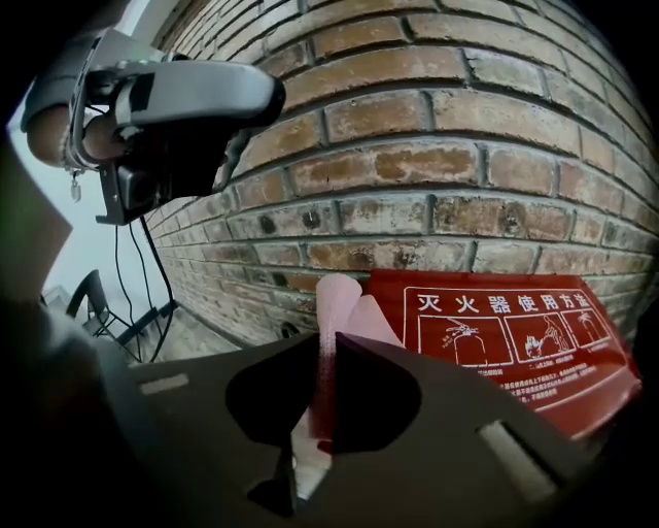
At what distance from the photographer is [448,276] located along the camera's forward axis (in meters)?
0.160

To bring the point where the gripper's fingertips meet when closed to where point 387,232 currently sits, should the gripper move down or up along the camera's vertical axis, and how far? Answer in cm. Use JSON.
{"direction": "up", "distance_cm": 8.8}

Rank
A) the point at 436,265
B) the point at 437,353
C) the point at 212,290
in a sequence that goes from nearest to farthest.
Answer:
the point at 437,353 < the point at 436,265 < the point at 212,290

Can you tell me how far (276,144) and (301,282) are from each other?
234 millimetres

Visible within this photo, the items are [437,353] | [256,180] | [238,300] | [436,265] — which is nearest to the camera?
[437,353]

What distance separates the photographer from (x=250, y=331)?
1.835 ft

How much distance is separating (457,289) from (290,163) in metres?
0.261

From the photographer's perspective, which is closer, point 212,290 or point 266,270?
point 266,270

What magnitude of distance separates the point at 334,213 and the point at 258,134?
6.64 inches

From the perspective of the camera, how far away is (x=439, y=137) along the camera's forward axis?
0.396 ft

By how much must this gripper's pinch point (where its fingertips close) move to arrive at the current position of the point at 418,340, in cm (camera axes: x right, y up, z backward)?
(8.2, -1.5, -0.4)

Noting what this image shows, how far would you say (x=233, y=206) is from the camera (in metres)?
0.268

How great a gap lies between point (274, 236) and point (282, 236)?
1.9cm

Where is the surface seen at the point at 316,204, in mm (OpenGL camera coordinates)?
(-17, 77, -210)

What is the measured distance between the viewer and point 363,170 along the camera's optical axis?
6.63 inches

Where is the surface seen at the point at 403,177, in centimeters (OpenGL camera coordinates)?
(8.5, 9.4, -15.7)

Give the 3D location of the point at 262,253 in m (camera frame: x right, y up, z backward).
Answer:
(-0.135, 0.013, -0.299)

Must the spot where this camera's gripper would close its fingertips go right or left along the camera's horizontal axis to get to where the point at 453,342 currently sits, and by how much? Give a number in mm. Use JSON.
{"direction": "right", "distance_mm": 109}

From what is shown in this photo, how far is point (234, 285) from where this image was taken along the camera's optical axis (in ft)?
1.361

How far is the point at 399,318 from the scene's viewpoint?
5.28 inches

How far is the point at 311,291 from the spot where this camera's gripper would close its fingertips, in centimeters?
19.3

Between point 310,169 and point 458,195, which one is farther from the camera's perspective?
point 310,169

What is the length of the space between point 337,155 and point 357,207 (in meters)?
0.071

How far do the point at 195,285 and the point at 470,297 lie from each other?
2.996ft

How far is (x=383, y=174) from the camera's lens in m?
0.163

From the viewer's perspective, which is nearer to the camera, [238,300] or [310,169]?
[310,169]

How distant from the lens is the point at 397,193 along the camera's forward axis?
16.7 centimetres
